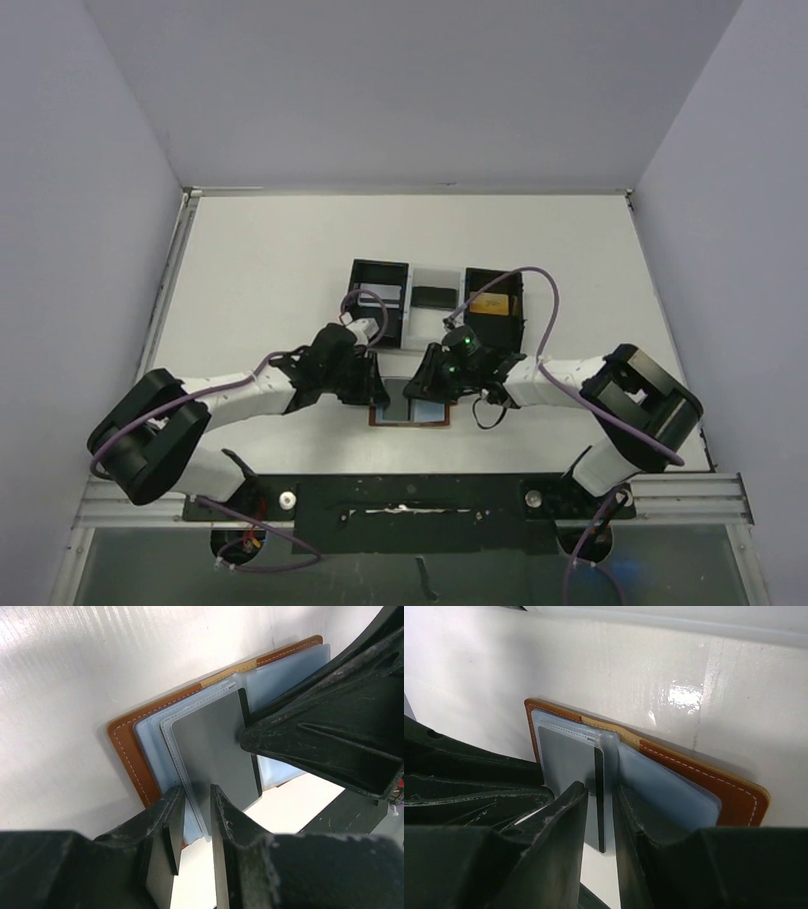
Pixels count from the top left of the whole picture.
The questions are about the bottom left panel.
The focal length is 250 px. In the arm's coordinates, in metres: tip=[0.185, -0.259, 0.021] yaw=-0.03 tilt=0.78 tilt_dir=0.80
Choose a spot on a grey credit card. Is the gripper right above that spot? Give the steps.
Grey credit card: at (211, 745)
Going straight down, the gripper lands at: (194, 784)
Gap right in the image ≈ 0.012 m
Gap up in the image ≈ 0.024 m
Image right, in the arm's axes = (cos(yaw), sin(yaw)) = (cos(-0.03), sin(-0.03)) = (1.000, -0.030)
Image up, in the arm's axes = (-sin(yaw), cos(yaw)) = (0.030, 1.000)
Move = gap right * image right + gap up * image up = 0.012 * (1.000, -0.030) + 0.024 * (0.030, 1.000) = (0.013, 0.024) m
Goal = tip + move = (0.185, -0.259) + (0.013, 0.024) = (0.198, -0.235) m
Distance to move = sqrt(0.013^2 + 0.024^2) = 0.027 m
Lined up (within 0.02 m)? 0.027 >= 0.02, so no
